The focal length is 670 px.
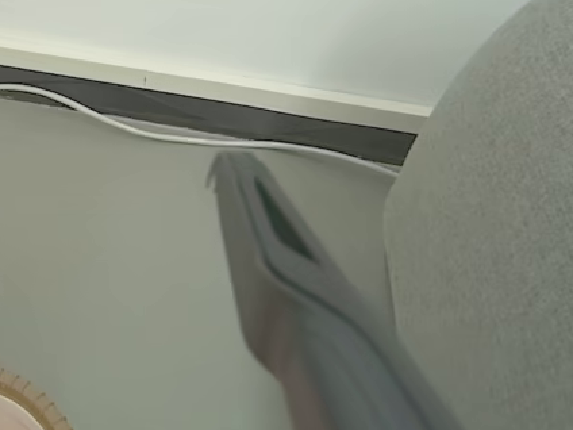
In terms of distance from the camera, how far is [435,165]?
402 mm

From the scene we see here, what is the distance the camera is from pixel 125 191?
53.9 centimetres

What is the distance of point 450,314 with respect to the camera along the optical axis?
35.0 cm

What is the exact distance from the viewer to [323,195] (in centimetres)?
58.4

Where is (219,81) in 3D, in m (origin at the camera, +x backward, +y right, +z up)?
(-0.566, -0.051, 0.110)

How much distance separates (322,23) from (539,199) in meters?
0.277

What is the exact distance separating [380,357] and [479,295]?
256 mm

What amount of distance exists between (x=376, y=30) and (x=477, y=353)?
29.3cm

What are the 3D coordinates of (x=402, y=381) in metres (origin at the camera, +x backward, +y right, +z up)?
(-0.080, 0.011, -0.017)

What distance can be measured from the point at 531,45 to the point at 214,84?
0.277 metres

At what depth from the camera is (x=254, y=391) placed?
1.528 feet

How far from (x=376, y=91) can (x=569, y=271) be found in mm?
329

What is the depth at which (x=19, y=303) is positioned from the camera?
0.456 meters

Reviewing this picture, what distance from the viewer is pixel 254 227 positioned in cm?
9.9

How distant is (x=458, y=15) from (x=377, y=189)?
150mm

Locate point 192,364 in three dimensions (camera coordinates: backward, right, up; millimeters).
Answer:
(-466, -61, -99)

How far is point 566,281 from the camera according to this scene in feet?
0.922

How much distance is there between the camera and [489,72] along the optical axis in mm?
372
